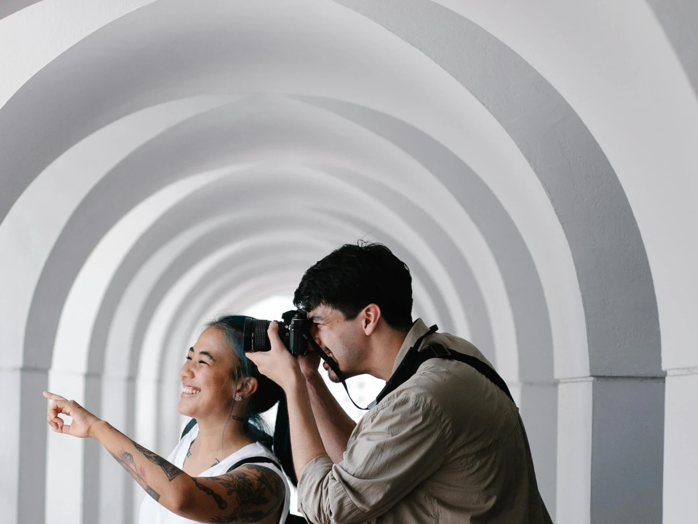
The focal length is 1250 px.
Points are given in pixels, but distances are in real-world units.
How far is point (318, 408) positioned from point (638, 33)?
1.37 m

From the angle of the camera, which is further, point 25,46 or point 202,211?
point 202,211

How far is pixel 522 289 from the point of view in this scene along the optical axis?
6819 millimetres

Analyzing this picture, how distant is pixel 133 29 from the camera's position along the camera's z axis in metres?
5.20

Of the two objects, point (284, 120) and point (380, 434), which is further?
point (284, 120)

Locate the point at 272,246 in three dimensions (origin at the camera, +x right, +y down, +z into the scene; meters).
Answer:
(-0.95, -0.20, 15.36)

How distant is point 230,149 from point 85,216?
4.00 feet

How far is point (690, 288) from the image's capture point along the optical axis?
3.21m

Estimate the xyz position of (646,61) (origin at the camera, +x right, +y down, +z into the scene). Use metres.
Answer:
(0.73, -0.49, 3.08)

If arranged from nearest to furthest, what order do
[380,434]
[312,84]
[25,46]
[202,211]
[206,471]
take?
[380,434] → [206,471] → [25,46] → [312,84] → [202,211]

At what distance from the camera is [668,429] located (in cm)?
334

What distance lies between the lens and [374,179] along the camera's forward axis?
29.3 feet

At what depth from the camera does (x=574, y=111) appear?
4685 millimetres

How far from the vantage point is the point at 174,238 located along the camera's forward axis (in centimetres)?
1143

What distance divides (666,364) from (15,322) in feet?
16.7

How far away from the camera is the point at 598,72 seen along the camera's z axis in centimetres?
349

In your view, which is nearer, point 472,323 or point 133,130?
point 133,130

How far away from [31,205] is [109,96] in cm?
182

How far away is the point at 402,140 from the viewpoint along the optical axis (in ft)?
23.2

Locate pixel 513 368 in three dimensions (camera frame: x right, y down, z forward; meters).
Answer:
(0.90, 0.59, 6.86)

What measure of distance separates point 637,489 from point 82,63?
2909 millimetres

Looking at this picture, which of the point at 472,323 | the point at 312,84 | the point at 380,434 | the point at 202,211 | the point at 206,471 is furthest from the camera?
the point at 202,211

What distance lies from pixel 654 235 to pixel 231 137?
4998mm
